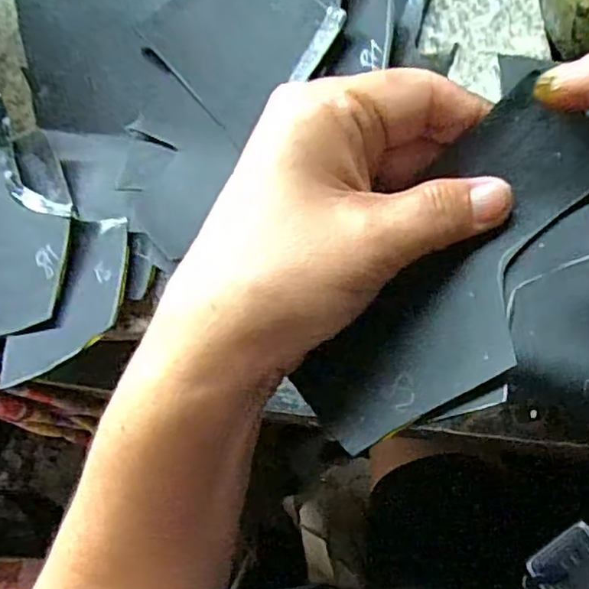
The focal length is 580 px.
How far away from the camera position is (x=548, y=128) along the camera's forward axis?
195 millimetres

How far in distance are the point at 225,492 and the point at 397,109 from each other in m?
0.14

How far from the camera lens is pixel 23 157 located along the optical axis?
1.254 feet

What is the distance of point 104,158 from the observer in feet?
1.23

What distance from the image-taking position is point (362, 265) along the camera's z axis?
0.18 metres

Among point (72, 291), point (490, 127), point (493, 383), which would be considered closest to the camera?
point (493, 383)

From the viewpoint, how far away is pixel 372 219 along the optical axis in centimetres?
18.2

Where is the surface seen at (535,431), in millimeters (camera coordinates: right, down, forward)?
(125, 71, 276)

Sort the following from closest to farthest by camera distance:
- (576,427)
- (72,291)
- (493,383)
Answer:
1. (493,383)
2. (576,427)
3. (72,291)

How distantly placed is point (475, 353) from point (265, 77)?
0.22m

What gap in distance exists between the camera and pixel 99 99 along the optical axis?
0.39 m

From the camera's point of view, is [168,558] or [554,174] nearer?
[554,174]

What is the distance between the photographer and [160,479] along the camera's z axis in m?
0.20

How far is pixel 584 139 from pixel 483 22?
0.18 m

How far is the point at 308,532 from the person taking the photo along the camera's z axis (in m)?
0.52

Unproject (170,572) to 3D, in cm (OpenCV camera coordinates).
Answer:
(-4.8, 11.0, 22.0)

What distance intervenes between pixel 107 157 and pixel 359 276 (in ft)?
0.77

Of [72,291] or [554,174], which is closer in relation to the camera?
[554,174]

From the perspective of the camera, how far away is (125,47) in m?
0.39

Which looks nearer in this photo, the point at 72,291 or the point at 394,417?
the point at 394,417

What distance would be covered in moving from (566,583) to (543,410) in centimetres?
9.9

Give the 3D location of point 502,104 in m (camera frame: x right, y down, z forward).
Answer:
(0.070, -0.060, 0.200)

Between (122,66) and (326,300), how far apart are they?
0.26 meters
